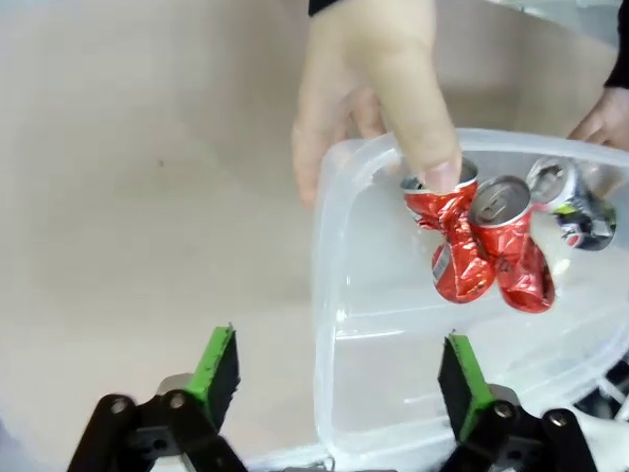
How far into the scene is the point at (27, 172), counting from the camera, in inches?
11.4 in
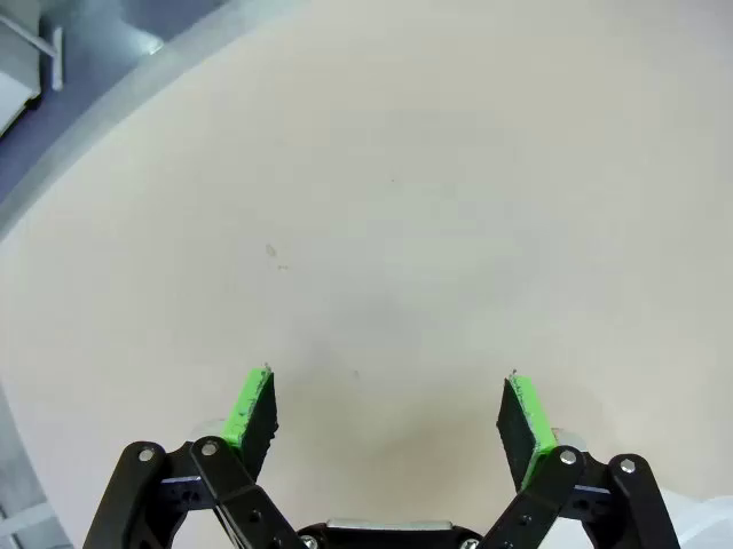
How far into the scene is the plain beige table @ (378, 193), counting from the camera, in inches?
9.7 in
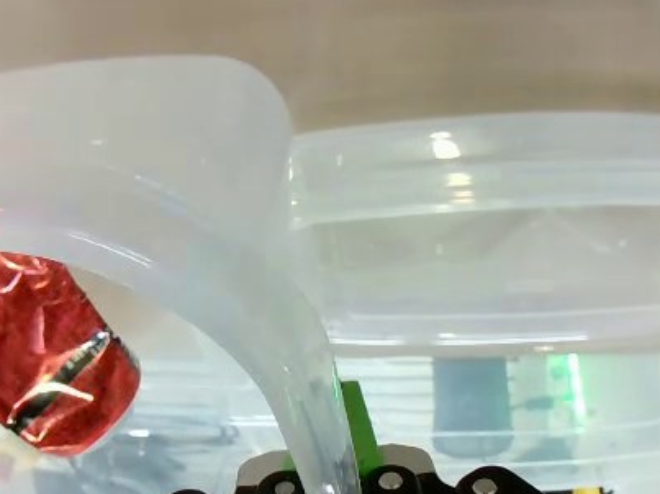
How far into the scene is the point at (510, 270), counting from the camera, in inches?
13.6 in
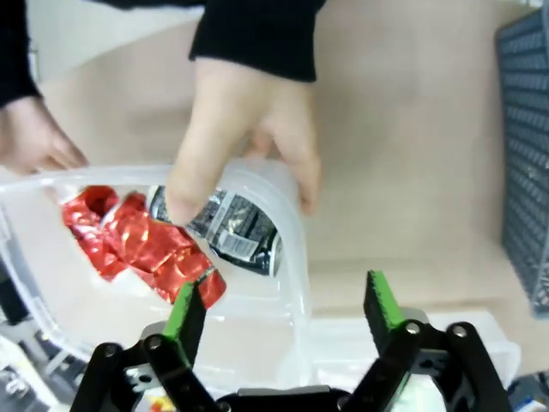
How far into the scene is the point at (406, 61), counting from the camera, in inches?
11.1 in
